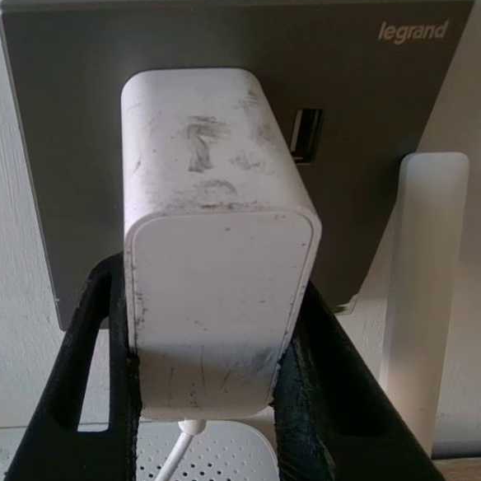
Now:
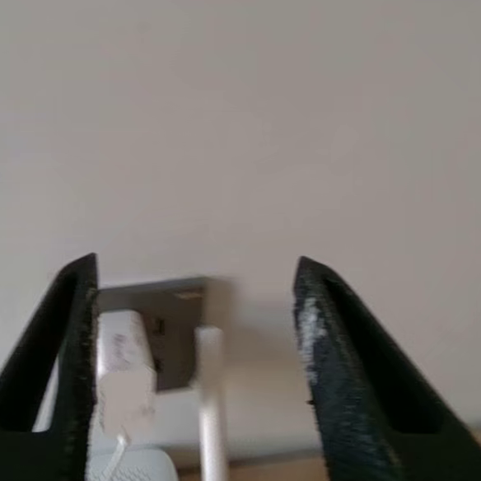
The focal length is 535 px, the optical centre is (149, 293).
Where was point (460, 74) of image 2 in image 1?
out of view
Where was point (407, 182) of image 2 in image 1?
out of view
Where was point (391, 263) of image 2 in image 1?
out of view
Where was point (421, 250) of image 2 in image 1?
out of view
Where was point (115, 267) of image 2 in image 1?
out of view
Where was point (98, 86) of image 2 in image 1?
out of view
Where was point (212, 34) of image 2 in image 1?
out of view
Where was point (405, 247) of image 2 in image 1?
out of view
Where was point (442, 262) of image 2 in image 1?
out of view
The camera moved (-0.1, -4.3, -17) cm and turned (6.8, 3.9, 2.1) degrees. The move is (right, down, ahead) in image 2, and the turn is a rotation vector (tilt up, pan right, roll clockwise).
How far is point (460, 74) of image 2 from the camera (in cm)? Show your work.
In image 1: out of view, so can't triangulate
Estimated depth ~ 25.3 cm
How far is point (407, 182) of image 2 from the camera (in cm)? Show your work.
In image 1: out of view, so can't triangulate
Estimated depth ~ 28.2 cm
